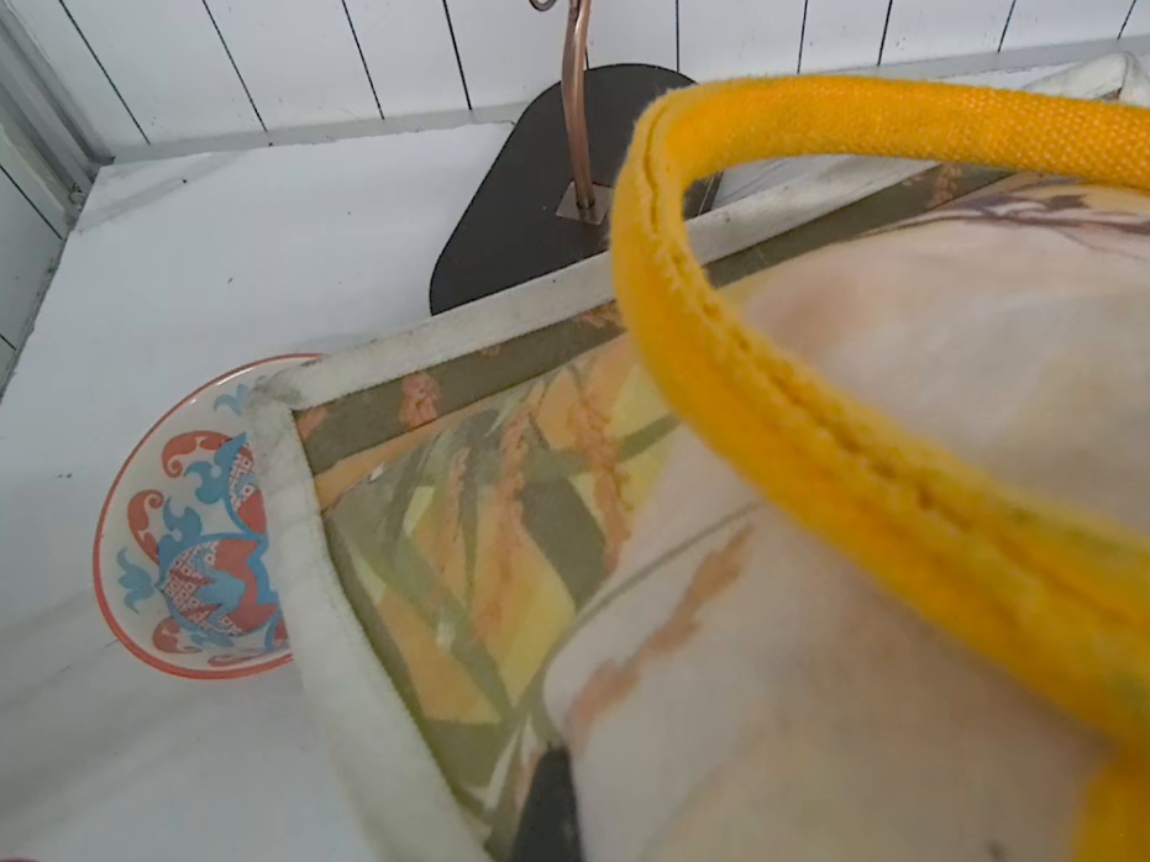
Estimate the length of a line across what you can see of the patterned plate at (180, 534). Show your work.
Physical size ≈ 10.5 cm
Edge pixels: (186, 676), (209, 383)
Apparent size = √((209 - 186)² + (676 - 383)²) = 294 px
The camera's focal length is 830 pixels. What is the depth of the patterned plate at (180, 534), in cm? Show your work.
Distance from the camera = focal length · physical size / apparent size = 830 · 10.5 / 294 = 29.6 cm
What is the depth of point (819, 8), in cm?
49.0
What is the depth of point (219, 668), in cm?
27.5
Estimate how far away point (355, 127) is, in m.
0.514
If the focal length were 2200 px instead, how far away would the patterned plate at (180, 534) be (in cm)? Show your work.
Distance from the camera = focal length · physical size / apparent size = 2200 · 10.5 / 294 = 78.6 cm
